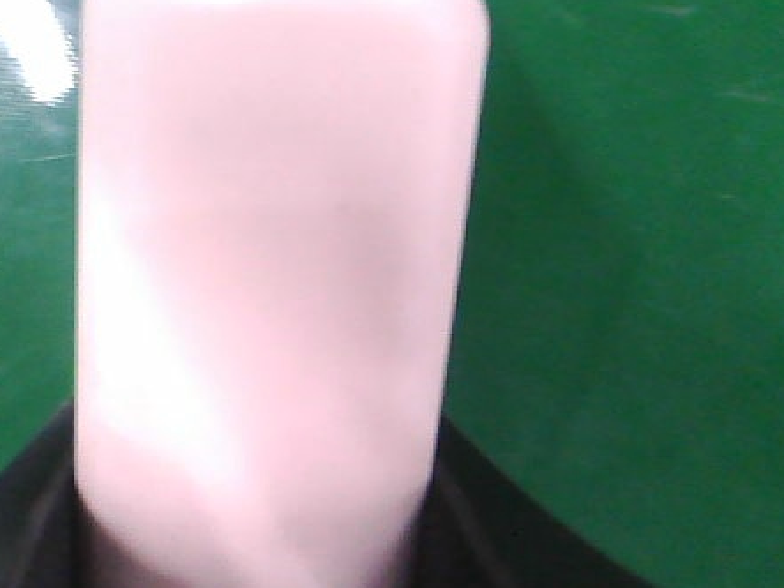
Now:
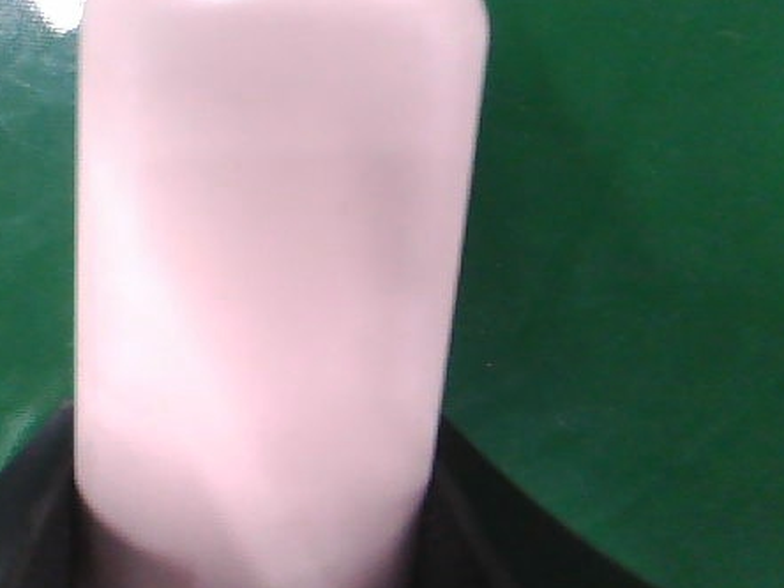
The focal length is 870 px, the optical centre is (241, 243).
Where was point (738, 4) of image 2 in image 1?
[732, 163]
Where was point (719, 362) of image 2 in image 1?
[722, 523]
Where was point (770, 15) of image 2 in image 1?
[765, 174]
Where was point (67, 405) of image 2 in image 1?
on the gripper
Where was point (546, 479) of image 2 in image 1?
out of view
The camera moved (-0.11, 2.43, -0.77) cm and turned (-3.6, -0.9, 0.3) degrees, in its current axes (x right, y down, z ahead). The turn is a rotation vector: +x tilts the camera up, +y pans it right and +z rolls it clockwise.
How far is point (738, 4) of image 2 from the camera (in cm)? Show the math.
Same point in image 1: (732, 163)
Lens distortion: small
Without the rotation = (732, 163) rotated by (3.6, 0.9, -0.3) degrees = (754, 104)
Disparity in y = 104 - 4 = 100 px
Pixels from centre = 104 - 243 = -139 px
Depth = (focal length * move down - pixels from centre * move ahead) / disparity = (870 * 2.43 - (-139) * (-0.77)) / 100 = (2114.1 - 107.03) / 100 = 2007.07 / 100 = 20.1 cm
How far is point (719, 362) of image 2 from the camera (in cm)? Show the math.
Same point in image 1: (722, 523)
Lens distortion: small
Without the rotation = (722, 523) rotated by (3.6, 0.9, -0.3) degrees = (732, 463)
Disparity in y = 463 - 362 = 101 px
Pixels from centre = 463 - 243 = 220 px
Depth = (focal length * move down - pixels from centre * move ahead) / disparity = (870 * 2.43 - 220 * (-0.77)) / 101 = (2114.1 - (-169.4)) / 101 = 2283.5 / 101 = 22.6 cm
